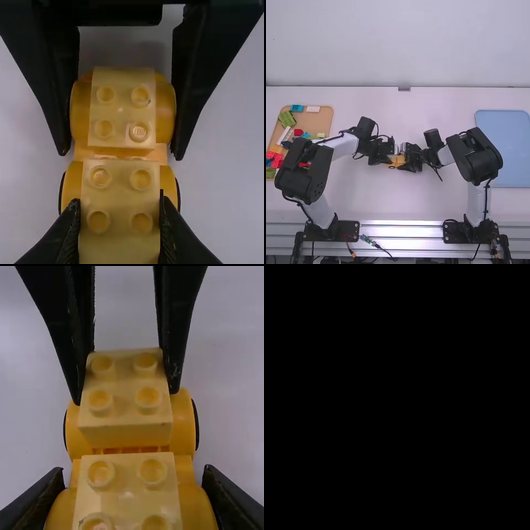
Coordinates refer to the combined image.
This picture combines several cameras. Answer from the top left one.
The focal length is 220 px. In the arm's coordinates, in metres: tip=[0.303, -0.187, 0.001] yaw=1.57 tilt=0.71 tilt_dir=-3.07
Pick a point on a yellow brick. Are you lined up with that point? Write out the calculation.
Yellow brick: at (120, 219)
Spot straight below the gripper: (116, 205)
Gap right in the picture ~ 0.005 m
Gap up in the picture ~ 0.000 m
Picture right, in the arm's axes = (cos(yaw), sin(yaw)) = (cos(1.57), sin(1.57)) = (0.001, 1.000)
Picture up, in the arm's axes = (-sin(yaw), cos(yaw)) = (-1.000, 0.001)
Move = gap right * picture right + gap up * picture up = 0.005 * (0.001, 1.000) + 0.000 * (-1.000, 0.001) = (0.000, 0.005) m
Target = tip + move = (0.303, -0.187) + (0.000, 0.005) = (0.303, -0.182) m
Length of the move = sqrt(0.000**2 + 0.005**2) = 0.005 m
Lined up (within 0.02 m)? 0.005 < 0.02, so yes
